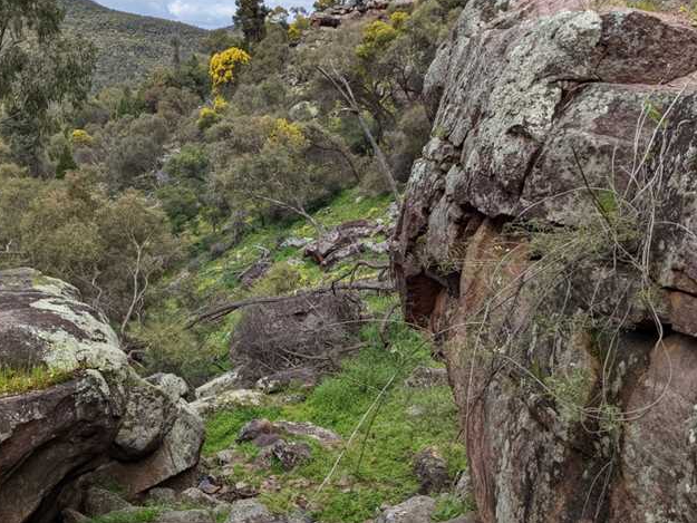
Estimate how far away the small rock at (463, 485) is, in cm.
566.2
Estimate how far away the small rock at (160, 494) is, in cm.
832.8
